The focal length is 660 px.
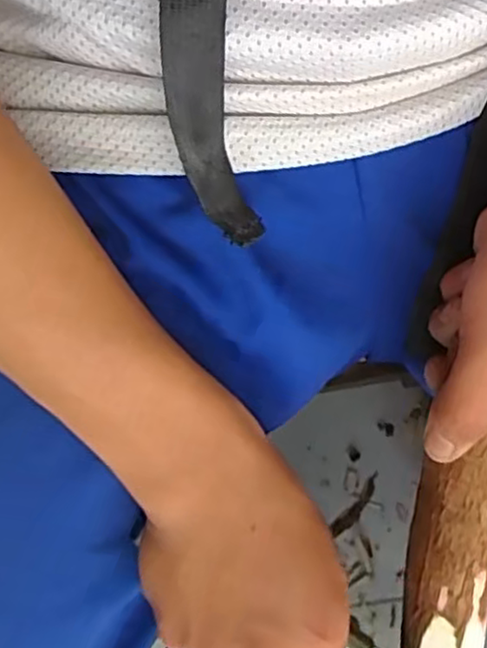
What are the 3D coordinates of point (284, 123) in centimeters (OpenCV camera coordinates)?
(1.7, -8.3, 26.1)

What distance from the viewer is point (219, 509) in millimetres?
282

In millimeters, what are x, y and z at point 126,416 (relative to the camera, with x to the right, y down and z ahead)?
(-42, 31, 262)

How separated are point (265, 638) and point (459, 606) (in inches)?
3.29

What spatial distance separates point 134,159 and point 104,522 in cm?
16.0

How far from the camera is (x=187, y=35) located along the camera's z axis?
0.744 ft

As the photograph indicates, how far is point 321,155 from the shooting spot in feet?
0.875

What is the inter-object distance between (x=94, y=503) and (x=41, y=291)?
0.378ft

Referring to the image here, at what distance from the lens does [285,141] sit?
263 millimetres

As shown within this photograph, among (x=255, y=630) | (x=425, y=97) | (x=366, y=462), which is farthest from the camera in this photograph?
(x=366, y=462)

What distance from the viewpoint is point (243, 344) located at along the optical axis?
29.9 centimetres

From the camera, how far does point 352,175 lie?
0.278 meters

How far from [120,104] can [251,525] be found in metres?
0.178

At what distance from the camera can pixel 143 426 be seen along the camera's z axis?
0.266 meters

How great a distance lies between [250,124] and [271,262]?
6.3cm

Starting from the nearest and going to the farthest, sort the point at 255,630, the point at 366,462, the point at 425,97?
1. the point at 425,97
2. the point at 255,630
3. the point at 366,462

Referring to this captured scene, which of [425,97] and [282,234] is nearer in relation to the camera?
[425,97]

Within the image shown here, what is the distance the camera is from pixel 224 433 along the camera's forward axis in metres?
0.282

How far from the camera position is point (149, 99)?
26.3cm

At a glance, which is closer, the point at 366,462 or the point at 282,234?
the point at 282,234

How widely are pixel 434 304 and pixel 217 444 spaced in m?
0.119

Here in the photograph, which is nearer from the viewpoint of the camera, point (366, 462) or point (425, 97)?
point (425, 97)

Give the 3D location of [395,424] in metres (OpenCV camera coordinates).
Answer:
(0.179, 0.108, 0.803)
